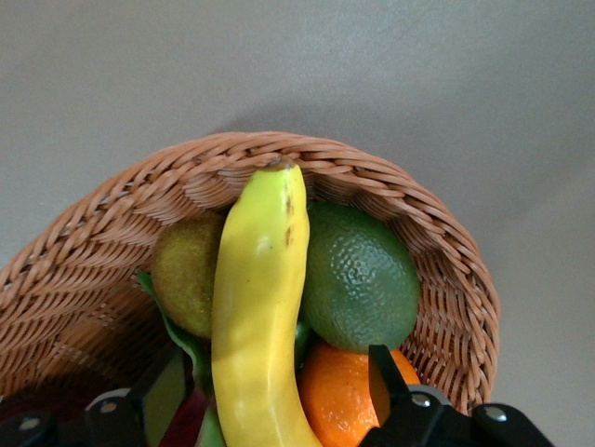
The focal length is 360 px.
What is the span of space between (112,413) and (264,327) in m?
0.06

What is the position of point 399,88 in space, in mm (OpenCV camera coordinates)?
(60, -81, 215)

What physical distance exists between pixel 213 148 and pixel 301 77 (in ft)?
0.28

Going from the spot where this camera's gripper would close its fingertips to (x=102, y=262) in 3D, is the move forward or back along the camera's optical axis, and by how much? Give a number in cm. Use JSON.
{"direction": "forward", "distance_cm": 2.0}

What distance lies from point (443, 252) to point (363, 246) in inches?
1.61

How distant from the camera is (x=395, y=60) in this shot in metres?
0.21

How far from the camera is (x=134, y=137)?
0.21m

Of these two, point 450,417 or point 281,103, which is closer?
point 450,417

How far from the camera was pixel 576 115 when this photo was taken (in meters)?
0.23

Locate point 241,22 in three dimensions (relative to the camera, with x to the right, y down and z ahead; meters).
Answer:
(-0.033, -0.114, 0.201)

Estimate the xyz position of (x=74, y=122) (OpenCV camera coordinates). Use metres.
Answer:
(-0.131, -0.060, 0.208)

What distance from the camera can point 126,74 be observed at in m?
0.20

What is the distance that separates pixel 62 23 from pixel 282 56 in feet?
0.40

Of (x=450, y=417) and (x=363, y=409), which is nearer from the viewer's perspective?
(x=450, y=417)

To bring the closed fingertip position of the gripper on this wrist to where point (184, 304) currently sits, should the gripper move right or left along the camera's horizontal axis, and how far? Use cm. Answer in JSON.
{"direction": "left", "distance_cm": 4.5}

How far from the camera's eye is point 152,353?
232 mm

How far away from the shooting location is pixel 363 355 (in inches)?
7.44

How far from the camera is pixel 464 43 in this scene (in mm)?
211

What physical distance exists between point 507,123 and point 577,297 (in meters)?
0.14

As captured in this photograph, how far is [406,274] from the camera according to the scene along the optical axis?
0.17 metres

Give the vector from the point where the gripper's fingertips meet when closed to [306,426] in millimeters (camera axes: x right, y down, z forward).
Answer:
(14, 39, 12)

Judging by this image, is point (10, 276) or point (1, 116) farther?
point (1, 116)

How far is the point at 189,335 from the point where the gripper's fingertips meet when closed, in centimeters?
5.1

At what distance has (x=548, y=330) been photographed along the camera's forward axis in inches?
10.27

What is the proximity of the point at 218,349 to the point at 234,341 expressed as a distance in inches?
0.44

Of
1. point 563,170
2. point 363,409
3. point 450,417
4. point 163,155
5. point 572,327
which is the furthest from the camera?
point 572,327

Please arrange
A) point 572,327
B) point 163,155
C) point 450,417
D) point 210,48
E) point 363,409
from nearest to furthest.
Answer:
1. point 450,417
2. point 163,155
3. point 363,409
4. point 210,48
5. point 572,327
